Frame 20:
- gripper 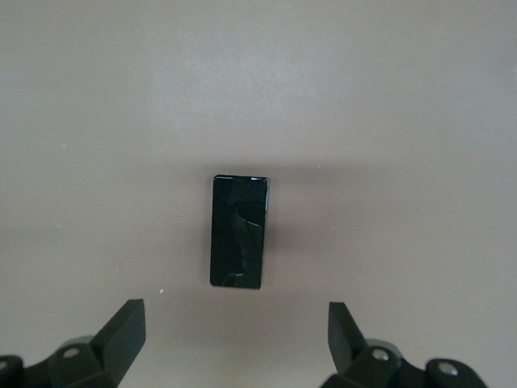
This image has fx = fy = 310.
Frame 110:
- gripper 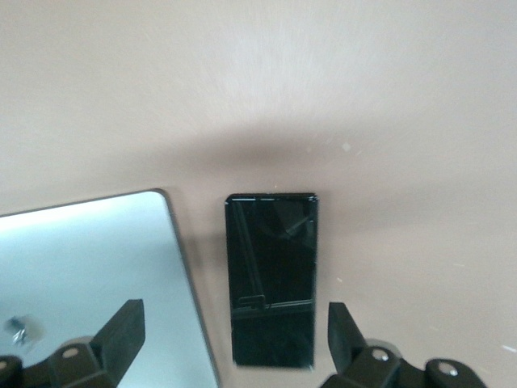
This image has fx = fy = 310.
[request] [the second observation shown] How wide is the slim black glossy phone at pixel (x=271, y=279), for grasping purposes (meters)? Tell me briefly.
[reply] In reality, the slim black glossy phone at pixel (x=271, y=279) is 0.069 m wide.
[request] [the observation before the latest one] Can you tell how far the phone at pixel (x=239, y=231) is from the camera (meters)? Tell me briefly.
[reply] The phone at pixel (x=239, y=231) appears at a camera distance of 0.420 m.
